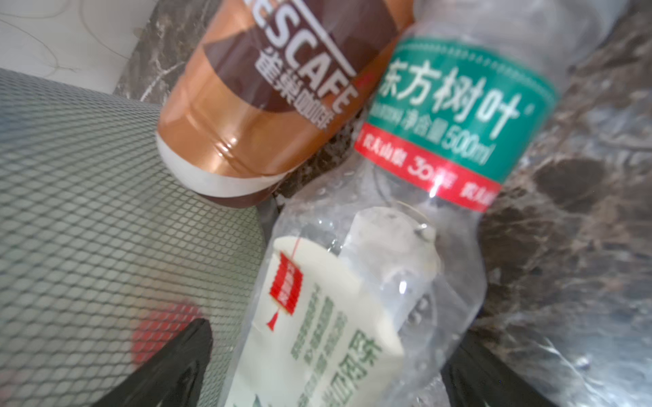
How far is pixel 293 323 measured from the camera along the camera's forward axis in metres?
0.067

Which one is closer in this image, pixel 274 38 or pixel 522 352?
pixel 274 38

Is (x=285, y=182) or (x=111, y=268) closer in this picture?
(x=111, y=268)

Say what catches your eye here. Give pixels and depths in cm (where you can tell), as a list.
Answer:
- brown bottle (275,88): 6.8 cm
- clear cream-labelled bottle (318,317)

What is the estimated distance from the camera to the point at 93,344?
7.3cm

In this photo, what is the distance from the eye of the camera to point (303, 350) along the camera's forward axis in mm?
65

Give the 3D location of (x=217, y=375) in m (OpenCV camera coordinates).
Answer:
(-0.054, 0.082, 0.116)

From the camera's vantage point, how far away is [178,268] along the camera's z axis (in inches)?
3.76

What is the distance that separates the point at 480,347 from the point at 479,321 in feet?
0.062

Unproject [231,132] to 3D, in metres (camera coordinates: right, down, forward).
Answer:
(-0.031, -0.022, 0.077)

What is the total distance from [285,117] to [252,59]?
0.017 metres

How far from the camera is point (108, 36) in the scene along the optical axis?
0.270m

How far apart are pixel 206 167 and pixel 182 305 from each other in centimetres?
5.7

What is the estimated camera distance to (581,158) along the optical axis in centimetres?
7.1

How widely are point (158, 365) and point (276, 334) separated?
1.41 inches

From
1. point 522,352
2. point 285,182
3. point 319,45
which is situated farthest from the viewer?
point 285,182

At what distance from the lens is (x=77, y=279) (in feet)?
0.233

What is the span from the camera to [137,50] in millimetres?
246
